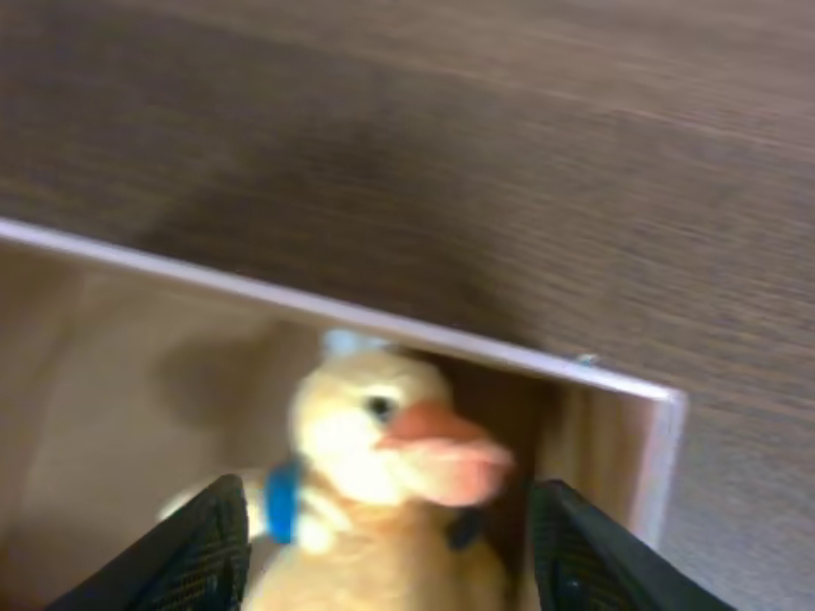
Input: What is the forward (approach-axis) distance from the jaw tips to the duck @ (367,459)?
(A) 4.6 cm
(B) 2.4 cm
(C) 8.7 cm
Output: A
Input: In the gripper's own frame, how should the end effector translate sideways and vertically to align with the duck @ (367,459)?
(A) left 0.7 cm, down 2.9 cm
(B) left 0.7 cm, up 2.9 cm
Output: A
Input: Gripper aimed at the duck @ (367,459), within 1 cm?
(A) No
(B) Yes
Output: A
